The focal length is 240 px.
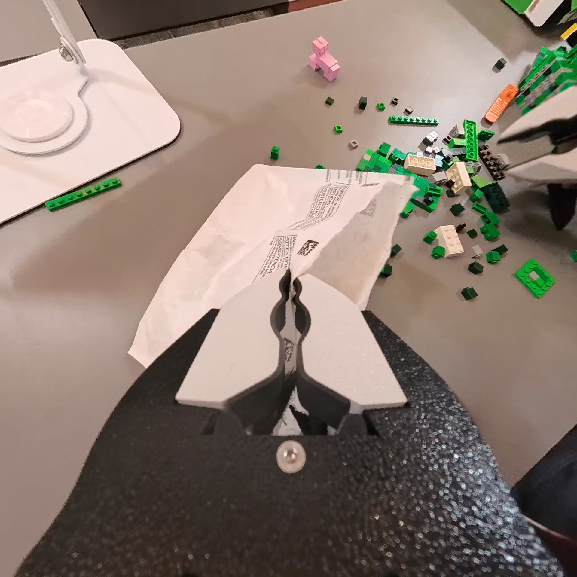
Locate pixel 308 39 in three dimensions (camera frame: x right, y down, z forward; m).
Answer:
(0.027, -0.332, 0.323)

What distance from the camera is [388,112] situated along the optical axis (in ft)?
1.000

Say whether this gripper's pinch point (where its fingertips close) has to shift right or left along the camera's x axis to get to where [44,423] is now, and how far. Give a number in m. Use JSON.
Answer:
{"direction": "left", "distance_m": 0.178}

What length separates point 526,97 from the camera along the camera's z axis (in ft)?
1.064

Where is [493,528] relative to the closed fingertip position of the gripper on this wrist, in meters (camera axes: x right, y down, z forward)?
(0.035, 0.050, -0.103)

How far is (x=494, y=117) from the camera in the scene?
31.6cm

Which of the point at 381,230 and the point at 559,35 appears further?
the point at 559,35

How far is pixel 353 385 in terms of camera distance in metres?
0.068

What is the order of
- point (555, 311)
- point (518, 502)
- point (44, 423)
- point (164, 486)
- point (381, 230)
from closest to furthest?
point (164, 486), point (381, 230), point (44, 423), point (518, 502), point (555, 311)

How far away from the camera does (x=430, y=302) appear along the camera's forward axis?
0.240 meters

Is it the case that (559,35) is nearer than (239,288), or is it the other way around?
(239,288)

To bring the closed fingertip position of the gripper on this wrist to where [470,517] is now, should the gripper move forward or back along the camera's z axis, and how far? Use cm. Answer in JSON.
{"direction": "back", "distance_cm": 10.2}

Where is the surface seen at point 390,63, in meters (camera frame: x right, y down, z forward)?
(0.139, -0.307, 0.330)

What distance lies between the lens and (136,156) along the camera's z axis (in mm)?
242

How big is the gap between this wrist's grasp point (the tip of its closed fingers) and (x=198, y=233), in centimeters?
12.5

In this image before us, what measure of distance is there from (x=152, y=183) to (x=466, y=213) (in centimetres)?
34.1

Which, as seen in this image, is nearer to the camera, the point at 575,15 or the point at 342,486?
the point at 342,486

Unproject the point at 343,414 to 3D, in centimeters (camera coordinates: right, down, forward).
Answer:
(1.5, 3.4, 6.5)

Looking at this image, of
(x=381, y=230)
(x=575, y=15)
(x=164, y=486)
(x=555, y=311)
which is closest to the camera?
(x=164, y=486)

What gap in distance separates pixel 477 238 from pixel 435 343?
134mm

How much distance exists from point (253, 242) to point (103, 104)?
0.226m

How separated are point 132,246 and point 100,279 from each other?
1.48 inches

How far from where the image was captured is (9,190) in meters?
0.217

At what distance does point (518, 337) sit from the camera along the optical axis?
0.240 metres

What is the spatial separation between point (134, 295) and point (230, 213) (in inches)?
4.43

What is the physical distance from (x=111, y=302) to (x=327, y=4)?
48.8 centimetres

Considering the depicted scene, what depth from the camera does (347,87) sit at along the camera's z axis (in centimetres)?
30.8
